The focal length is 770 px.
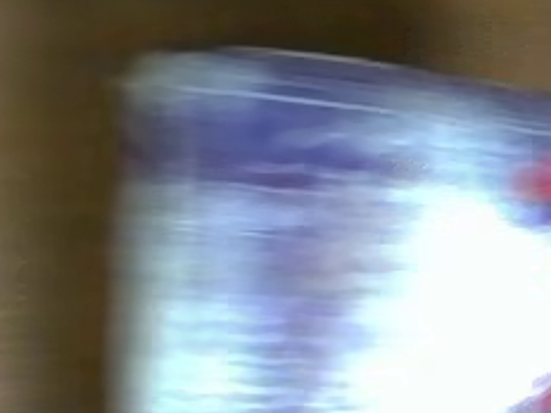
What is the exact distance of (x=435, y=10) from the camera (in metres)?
0.23

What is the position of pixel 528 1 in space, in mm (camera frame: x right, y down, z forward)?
(74, -60, 239)

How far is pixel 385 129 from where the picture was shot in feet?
0.52

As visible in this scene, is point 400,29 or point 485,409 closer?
point 485,409

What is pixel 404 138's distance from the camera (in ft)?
0.53

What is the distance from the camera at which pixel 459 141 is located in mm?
164

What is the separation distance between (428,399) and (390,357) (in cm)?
1.6

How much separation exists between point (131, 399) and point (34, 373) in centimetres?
2.9

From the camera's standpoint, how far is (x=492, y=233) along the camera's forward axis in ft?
0.56

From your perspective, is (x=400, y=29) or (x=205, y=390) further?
(x=400, y=29)

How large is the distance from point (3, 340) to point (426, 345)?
10.5 cm

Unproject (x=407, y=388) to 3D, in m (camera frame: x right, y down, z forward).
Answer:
(0.030, 0.041, 0.174)

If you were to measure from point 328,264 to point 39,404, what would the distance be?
9.3 centimetres

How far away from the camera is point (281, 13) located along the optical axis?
20.7 cm

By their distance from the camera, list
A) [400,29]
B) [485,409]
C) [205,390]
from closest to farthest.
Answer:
[205,390], [485,409], [400,29]

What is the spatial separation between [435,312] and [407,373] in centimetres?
1.5

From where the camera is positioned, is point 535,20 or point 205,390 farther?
point 535,20

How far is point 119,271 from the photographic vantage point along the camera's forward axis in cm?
20.2

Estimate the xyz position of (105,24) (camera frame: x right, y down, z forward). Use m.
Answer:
(-0.041, -0.043, 0.188)

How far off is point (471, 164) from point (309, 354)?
5.2cm

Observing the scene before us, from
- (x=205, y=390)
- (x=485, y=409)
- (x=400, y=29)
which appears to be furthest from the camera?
(x=400, y=29)

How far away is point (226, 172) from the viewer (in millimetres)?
154

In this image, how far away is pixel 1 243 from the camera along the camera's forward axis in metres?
0.19
